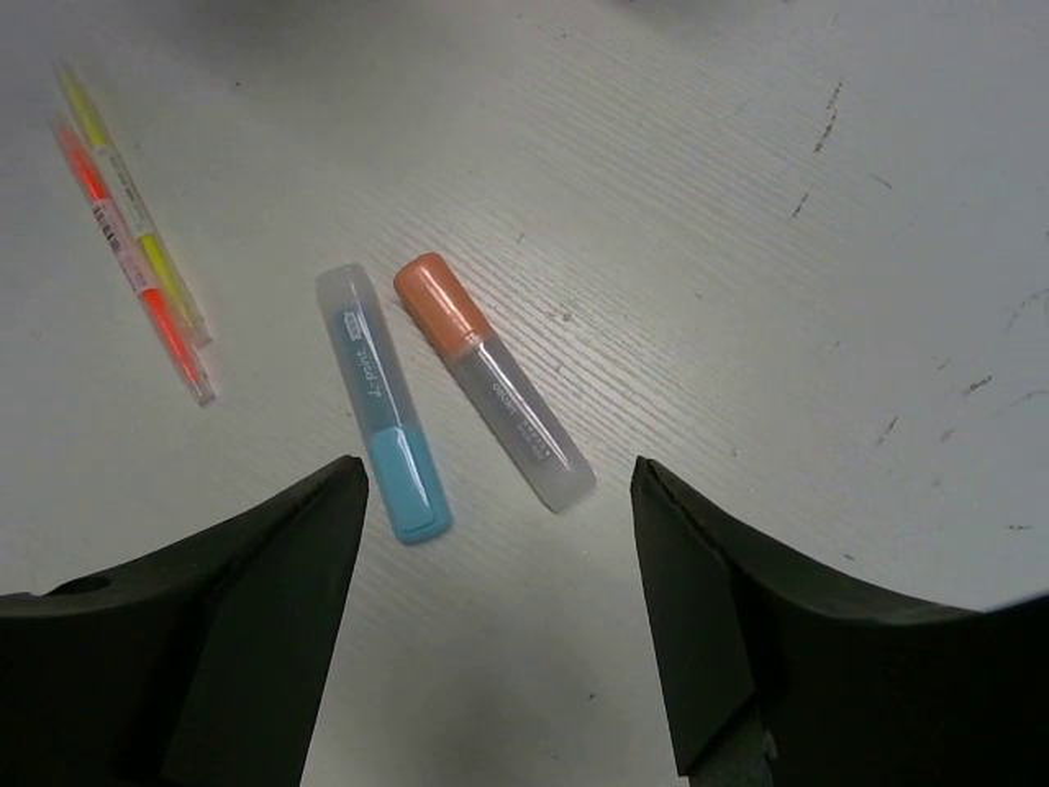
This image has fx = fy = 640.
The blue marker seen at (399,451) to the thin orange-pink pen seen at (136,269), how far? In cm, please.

That's roughly 14.8 cm.

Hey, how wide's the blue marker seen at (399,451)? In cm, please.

I'd say 2.3 cm.

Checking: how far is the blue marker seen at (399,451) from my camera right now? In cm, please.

It's about 25.5 cm away.

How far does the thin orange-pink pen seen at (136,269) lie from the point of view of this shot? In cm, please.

About 28.2 cm.

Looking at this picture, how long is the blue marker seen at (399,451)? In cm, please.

Around 11.8 cm long.

